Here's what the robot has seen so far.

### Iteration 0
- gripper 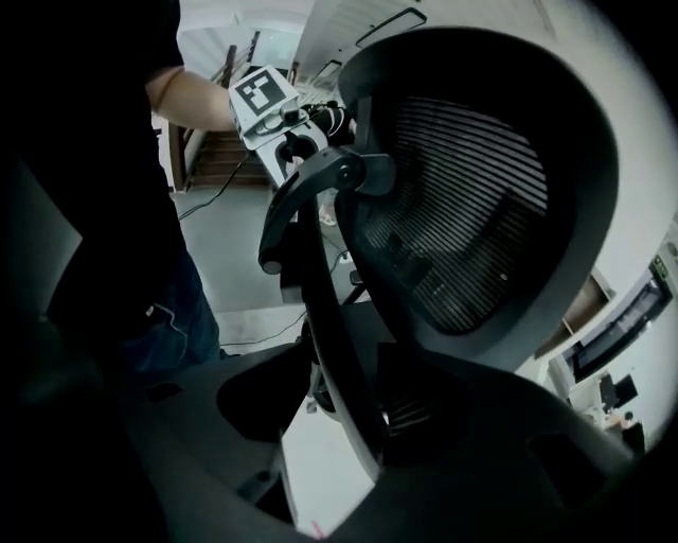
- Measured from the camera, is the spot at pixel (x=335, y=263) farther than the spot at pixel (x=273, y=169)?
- yes

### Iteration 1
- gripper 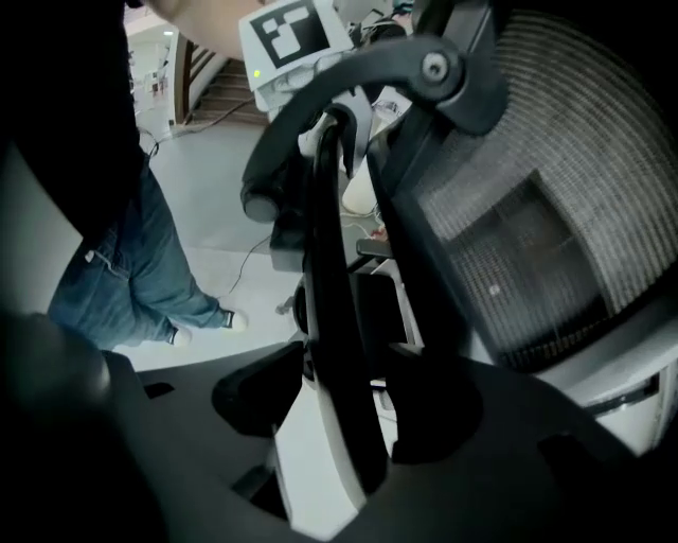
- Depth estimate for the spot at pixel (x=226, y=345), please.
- 808 mm
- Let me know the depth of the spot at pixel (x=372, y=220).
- 1444 mm
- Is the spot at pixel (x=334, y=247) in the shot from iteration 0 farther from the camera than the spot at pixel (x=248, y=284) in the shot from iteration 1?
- yes
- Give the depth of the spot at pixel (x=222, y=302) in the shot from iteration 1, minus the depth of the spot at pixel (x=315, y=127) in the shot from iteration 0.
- 686 mm
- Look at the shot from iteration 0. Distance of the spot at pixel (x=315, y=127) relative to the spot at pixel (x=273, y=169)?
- 103 mm
